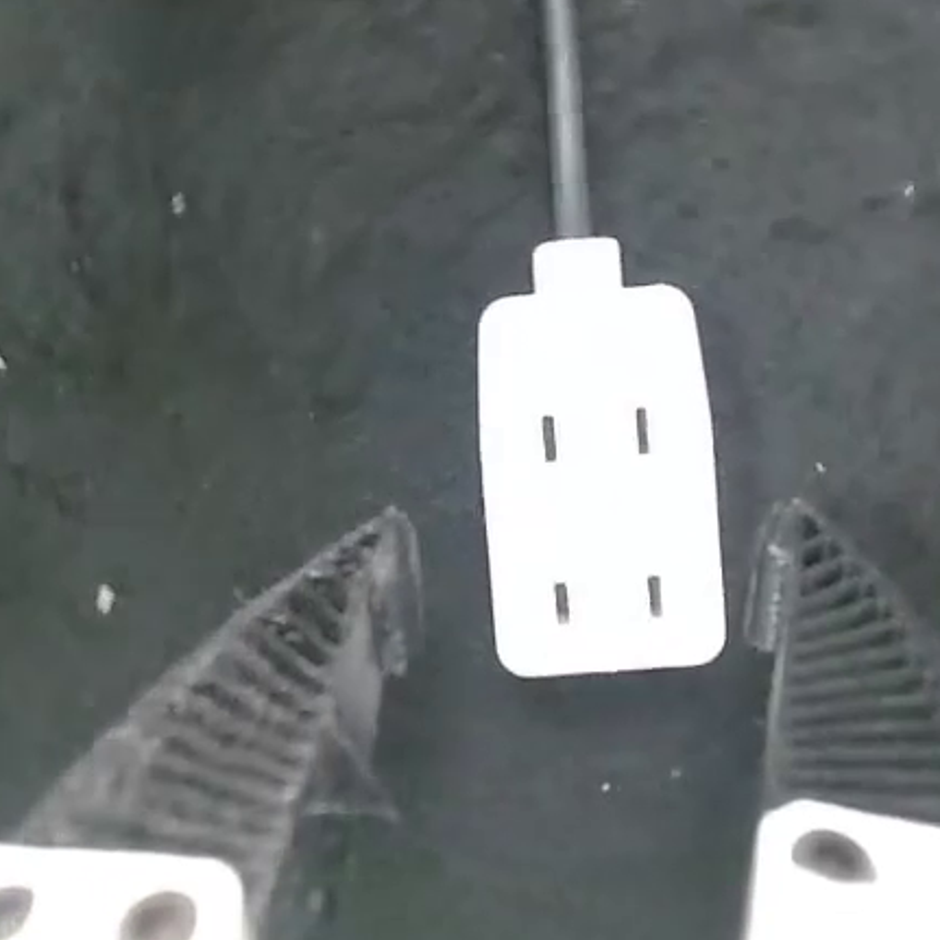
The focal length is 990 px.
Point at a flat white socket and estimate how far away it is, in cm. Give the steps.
Pixel: (600, 474)
Edge pixels: (580, 241), (615, 669)
Size in pixels = √((615 - 580)² + (669 - 241)²) = 429 px
True size ≈ 5.6 cm
Depth = focal length · true size / size in pixels = 990 · 5.6 / 429 = 12.9 cm
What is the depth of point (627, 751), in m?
0.15
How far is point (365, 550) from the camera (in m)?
0.12
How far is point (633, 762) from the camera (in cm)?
14.6
